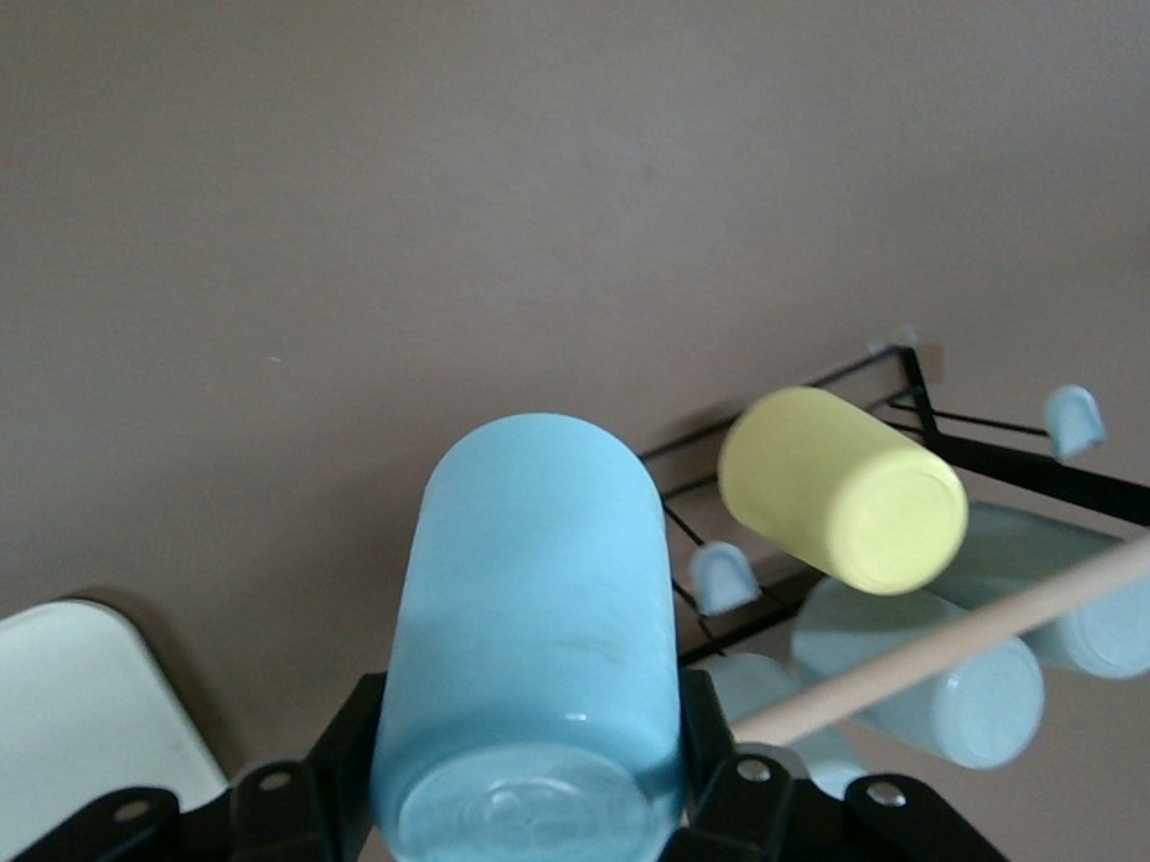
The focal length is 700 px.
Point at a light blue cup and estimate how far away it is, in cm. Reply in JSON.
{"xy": [529, 740], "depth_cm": 11.1}
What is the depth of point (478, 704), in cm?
11.5
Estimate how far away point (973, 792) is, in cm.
48.7
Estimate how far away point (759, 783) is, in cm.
10.9
